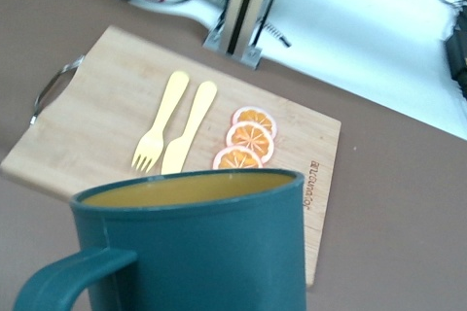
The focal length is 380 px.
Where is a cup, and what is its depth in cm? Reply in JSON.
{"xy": [189, 264], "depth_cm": 9.9}
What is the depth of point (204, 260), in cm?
9.9
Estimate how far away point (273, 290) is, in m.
0.11
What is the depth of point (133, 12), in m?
0.53
